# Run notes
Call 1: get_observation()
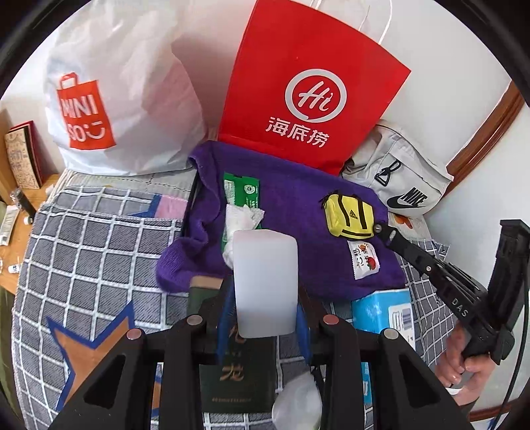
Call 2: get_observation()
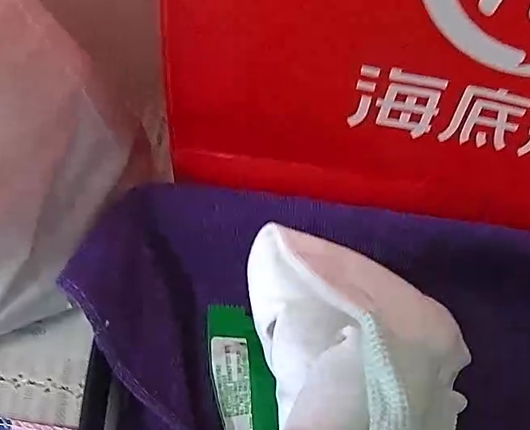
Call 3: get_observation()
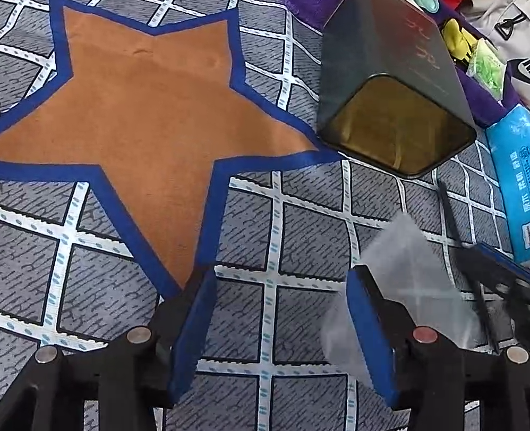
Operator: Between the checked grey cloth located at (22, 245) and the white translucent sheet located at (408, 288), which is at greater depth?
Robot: The white translucent sheet
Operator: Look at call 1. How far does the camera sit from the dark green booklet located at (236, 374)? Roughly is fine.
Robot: 13 cm
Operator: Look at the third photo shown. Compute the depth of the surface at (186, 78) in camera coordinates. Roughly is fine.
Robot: 16 cm
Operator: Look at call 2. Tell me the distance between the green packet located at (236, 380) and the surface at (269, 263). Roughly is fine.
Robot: 5 cm
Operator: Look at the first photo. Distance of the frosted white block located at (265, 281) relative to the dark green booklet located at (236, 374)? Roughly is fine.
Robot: 10 cm
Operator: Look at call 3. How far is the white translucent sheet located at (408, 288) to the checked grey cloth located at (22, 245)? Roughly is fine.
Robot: 19 cm
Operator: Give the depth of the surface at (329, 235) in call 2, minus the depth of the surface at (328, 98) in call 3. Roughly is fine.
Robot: 3 cm
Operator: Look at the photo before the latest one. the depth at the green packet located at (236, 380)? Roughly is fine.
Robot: 18 cm
